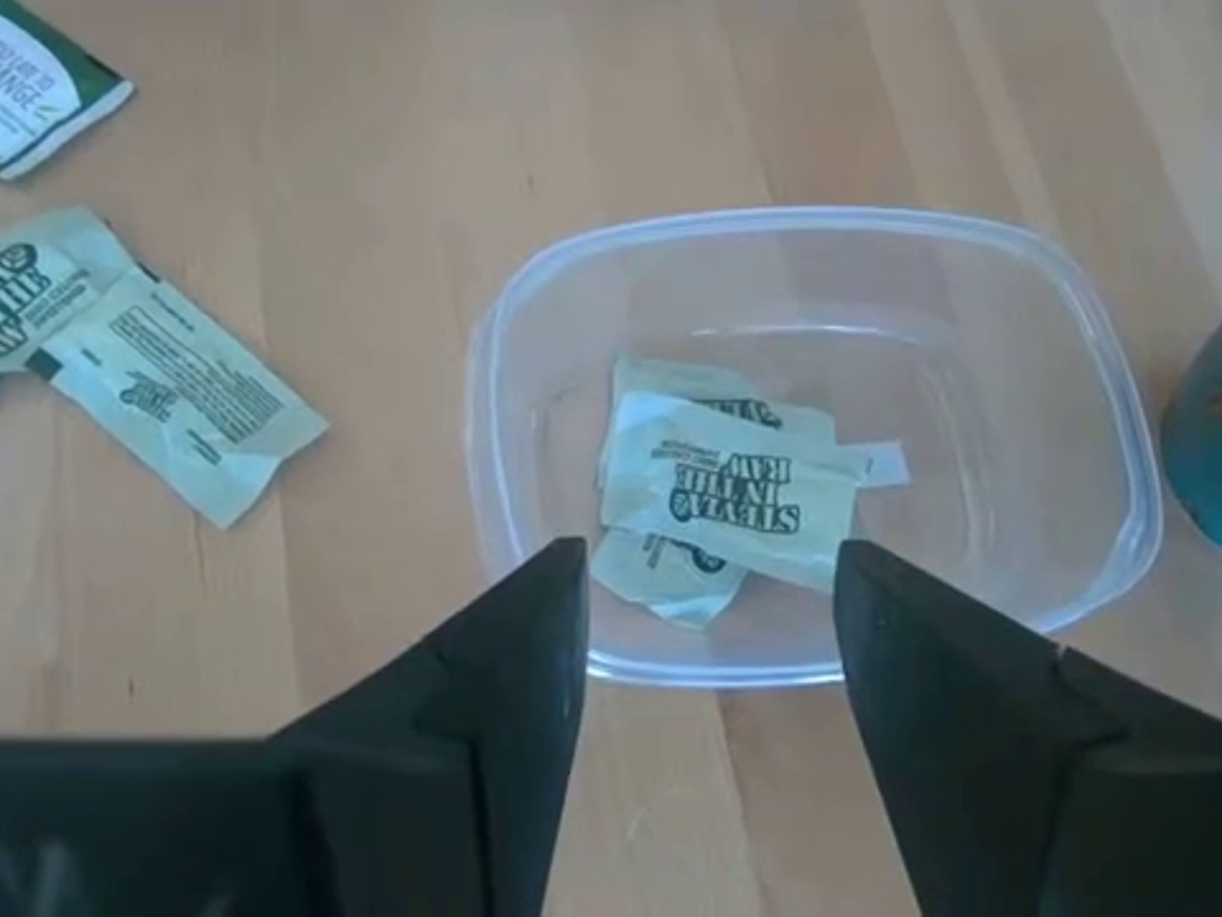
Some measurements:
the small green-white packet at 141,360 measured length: 6 cm
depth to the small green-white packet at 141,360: 19 cm
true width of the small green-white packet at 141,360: 3 cm
